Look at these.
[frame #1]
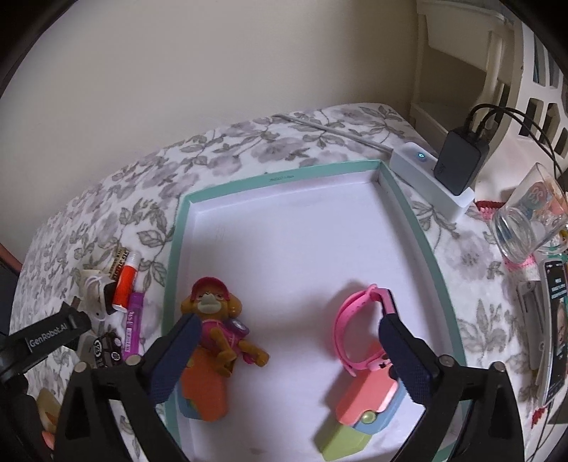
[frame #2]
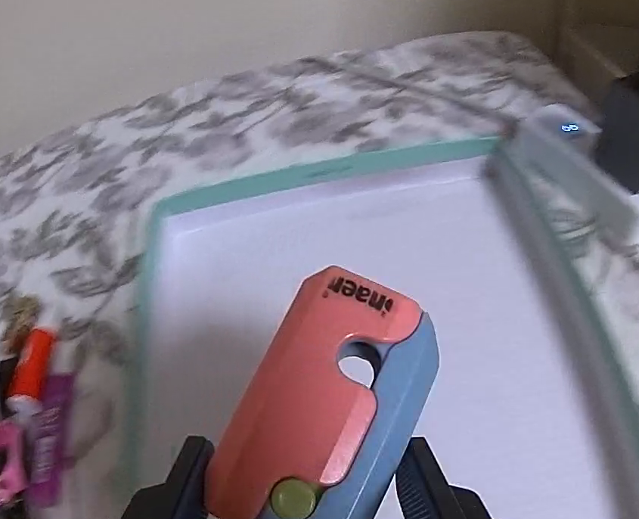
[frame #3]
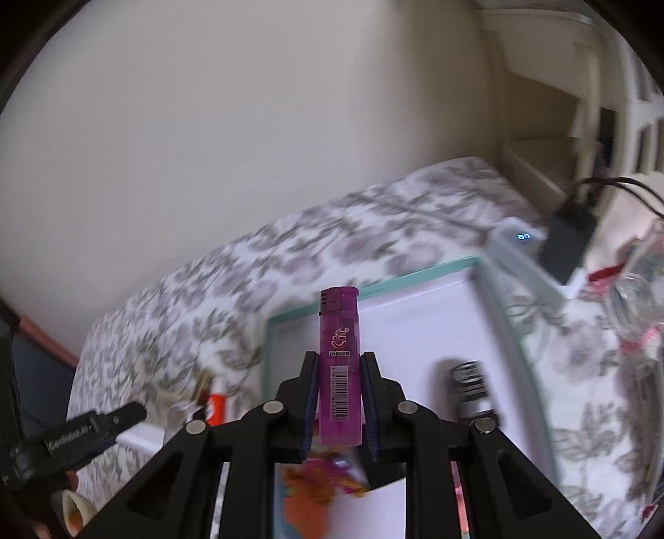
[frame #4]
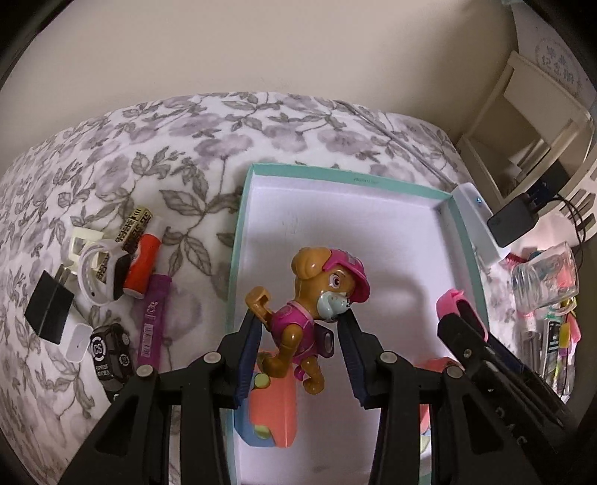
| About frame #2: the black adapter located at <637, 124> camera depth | 21 centimetres |
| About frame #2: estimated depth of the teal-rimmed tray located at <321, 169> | 29 centimetres |
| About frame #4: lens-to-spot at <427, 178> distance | 27 centimetres |
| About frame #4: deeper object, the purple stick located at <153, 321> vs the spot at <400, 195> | the spot at <400, 195> |
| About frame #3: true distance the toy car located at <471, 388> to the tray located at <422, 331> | 8 centimetres |
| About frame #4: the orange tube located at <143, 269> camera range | 15 centimetres |
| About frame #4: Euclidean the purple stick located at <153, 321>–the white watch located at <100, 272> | 7 centimetres |
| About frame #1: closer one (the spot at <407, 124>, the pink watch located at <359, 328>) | the pink watch located at <359, 328> |
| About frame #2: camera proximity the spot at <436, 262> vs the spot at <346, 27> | the spot at <436, 262> |
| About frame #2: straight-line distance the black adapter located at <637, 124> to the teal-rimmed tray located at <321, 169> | 19 centimetres |
